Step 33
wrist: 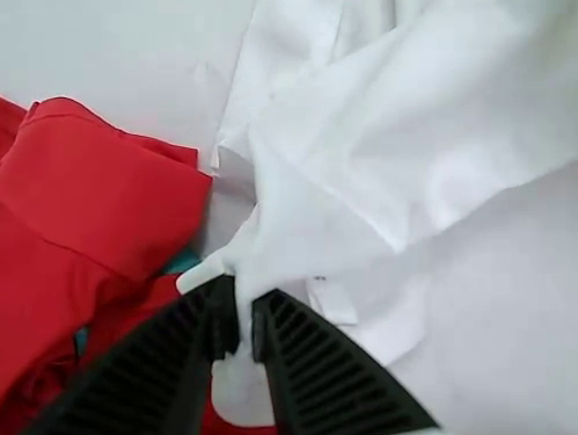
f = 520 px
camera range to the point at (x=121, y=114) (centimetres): 26.9
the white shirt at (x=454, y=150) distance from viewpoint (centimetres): 17.8
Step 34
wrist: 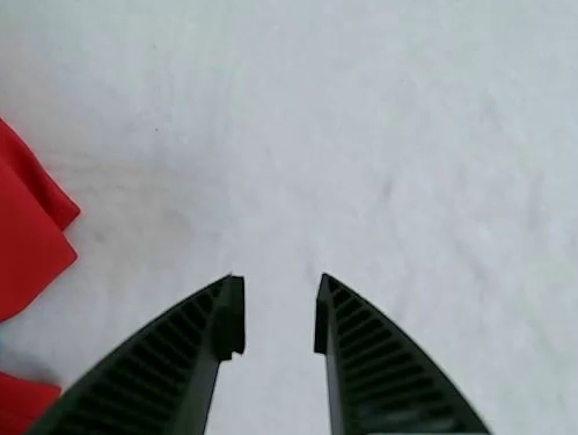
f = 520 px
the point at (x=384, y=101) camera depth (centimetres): 18.8
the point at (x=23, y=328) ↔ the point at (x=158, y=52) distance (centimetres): 11.1
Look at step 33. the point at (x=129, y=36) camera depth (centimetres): 26.4
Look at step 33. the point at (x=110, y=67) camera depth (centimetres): 27.1
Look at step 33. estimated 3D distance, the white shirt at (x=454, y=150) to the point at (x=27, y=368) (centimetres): 17.7
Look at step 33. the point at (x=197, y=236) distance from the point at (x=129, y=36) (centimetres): 10.8
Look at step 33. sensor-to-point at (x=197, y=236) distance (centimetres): 25.1
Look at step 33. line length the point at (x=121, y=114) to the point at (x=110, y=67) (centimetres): 2.6
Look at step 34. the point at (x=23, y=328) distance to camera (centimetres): 18.4
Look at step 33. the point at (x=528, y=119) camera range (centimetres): 17.5
